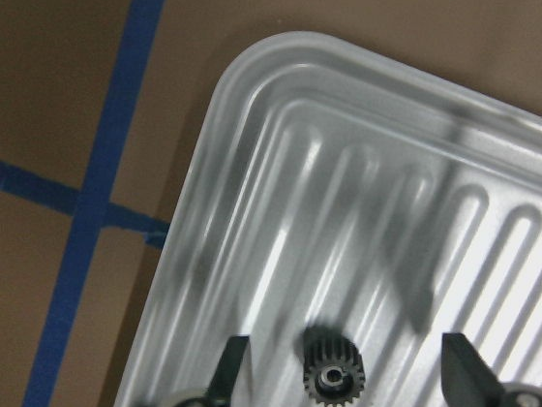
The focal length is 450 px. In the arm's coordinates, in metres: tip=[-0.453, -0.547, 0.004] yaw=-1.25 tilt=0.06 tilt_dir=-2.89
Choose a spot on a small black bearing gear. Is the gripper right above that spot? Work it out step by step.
Small black bearing gear: pixel (334, 377)
Going straight down, the gripper lands at: (345, 358)
Gap right in the image: about -0.005 m
Gap up in the image: about -0.005 m
Image right, in the arm's axes = (cos(yaw), sin(yaw)) = (cos(-1.25), sin(-1.25)) = (0.315, -0.949)
Image up, in the arm's axes = (-sin(yaw), cos(yaw)) = (0.949, 0.315)
Move = gap right * image right + gap up * image up = -0.005 * (0.315, -0.949) + (-0.005) * (0.949, 0.315) = (-0.006, 0.003) m
Goal = tip + move = (-0.453, -0.547) + (-0.006, 0.003) = (-0.459, -0.544) m
Distance to move = sqrt((-0.006)^2 + 0.003^2) = 0.007 m
Lined up (within 0.02 m)? 0.007 < 0.02, so yes
